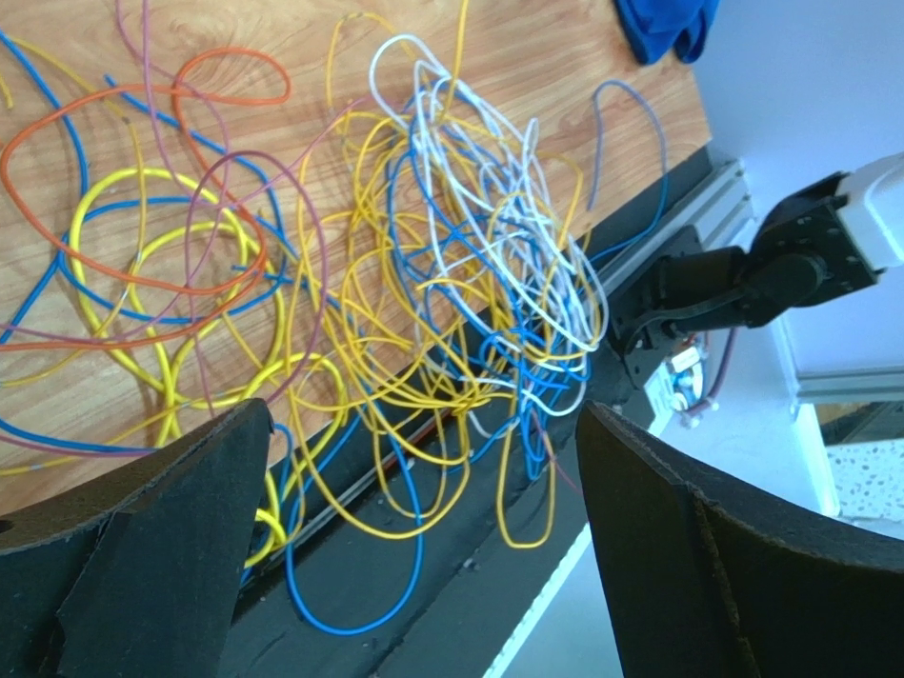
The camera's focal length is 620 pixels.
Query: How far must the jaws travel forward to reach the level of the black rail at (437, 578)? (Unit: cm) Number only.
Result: 2.2
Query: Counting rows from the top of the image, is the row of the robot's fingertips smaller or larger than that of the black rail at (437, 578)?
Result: smaller
